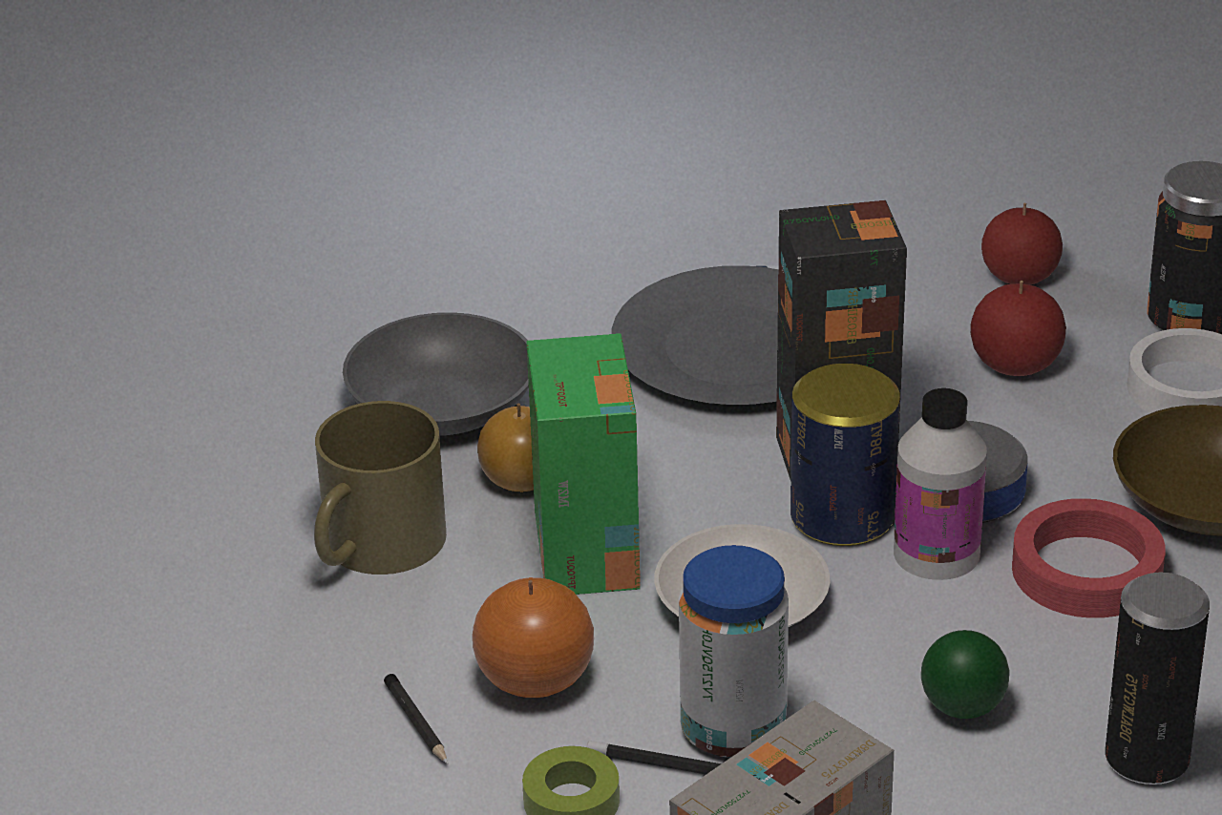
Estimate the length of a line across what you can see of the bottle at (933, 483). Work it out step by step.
True size ~ 5.9 cm
Opposite edges: (897, 481), (984, 486)
Apparent size = sqrt((984 - 897)**2 + (486 - 481)**2) = 87 px
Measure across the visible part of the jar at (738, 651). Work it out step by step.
True size ~ 6.7 cm
Opposite edges: (680, 651), (787, 651)
Apparent size = 787 - 680 = 107 px
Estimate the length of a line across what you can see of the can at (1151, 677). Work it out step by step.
True size ~ 5.2 cm
Opposite edges: (1113, 673), (1199, 683)
Apparent size = sqrt((1199 - 1113)**2 + (683 - 673)**2) = 87 px
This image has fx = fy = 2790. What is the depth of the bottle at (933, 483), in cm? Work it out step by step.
Distance from the camera = focal length * true size / apparent size = 2790 * 5.9 / 87 = 189.2 cm
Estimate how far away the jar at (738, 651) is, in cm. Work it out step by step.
Distance from the camera = focal length * true size / apparent size = 2790 * 6.7 / 107 = 174.7 cm
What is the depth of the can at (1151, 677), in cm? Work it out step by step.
Distance from the camera = focal length * true size / apparent size = 2790 * 5.2 / 87 = 166.8 cm
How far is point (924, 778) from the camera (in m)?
1.758
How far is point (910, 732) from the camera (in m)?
1.794
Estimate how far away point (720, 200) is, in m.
2.344
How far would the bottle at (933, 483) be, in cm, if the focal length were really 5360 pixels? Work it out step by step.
Distance from the camera = focal length * true size / apparent size = 5360 * 5.9 / 87 = 363.5 cm
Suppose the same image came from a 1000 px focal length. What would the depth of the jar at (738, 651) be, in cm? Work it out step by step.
Distance from the camera = focal length * true size / apparent size = 1000 * 6.7 / 107 = 62.6 cm
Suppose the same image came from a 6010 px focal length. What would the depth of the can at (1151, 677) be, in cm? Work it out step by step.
Distance from the camera = focal length * true size / apparent size = 6010 * 5.2 / 87 = 359.2 cm
